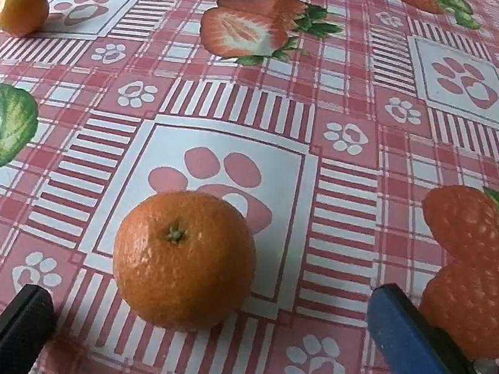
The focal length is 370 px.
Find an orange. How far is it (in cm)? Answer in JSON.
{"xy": [185, 259], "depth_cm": 8.9}
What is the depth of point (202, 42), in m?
0.191
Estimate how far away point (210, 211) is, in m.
0.096
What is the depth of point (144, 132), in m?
0.153
